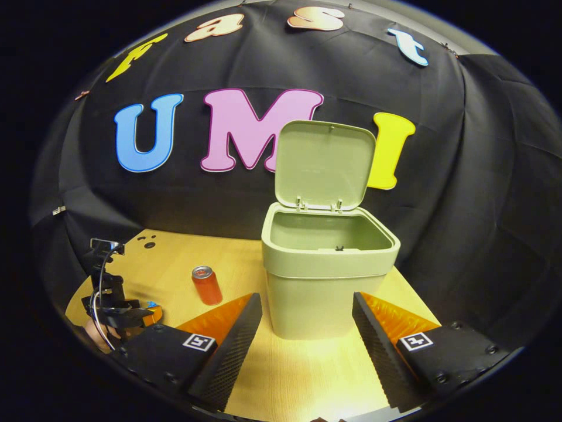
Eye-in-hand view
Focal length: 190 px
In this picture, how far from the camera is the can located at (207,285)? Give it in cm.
39.5

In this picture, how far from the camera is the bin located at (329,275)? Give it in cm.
22.4

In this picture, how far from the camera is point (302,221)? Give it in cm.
41.6

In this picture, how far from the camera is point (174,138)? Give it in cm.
49.7

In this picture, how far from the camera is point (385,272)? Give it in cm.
22.4

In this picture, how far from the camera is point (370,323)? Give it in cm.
8.3

